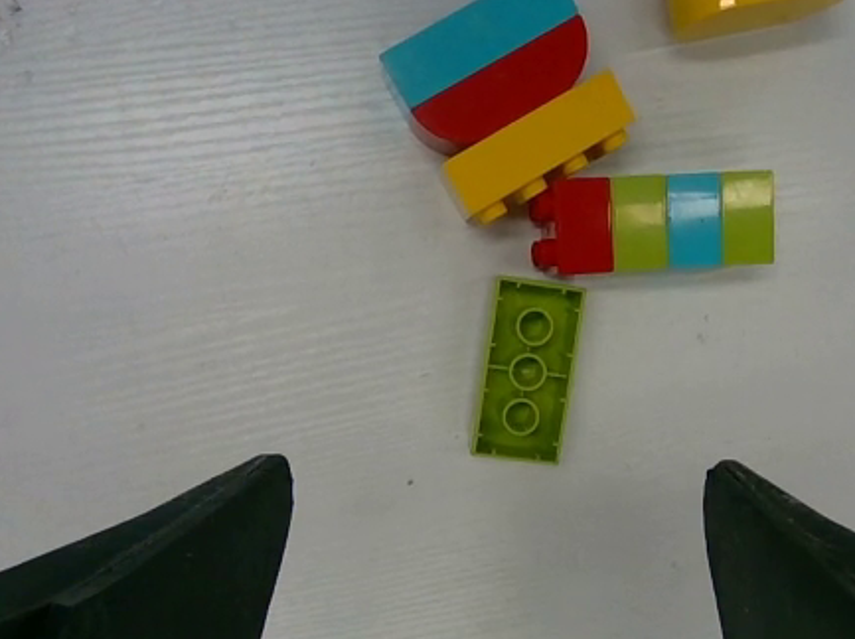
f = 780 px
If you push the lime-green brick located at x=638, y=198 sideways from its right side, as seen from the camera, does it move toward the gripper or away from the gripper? toward the gripper
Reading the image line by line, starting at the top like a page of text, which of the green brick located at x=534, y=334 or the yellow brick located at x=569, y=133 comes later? the green brick
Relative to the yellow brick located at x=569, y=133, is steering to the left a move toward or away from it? away from
